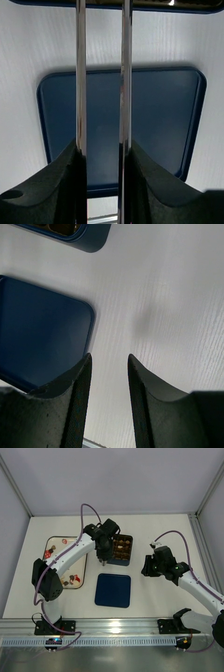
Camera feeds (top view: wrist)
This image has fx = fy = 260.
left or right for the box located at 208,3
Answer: right
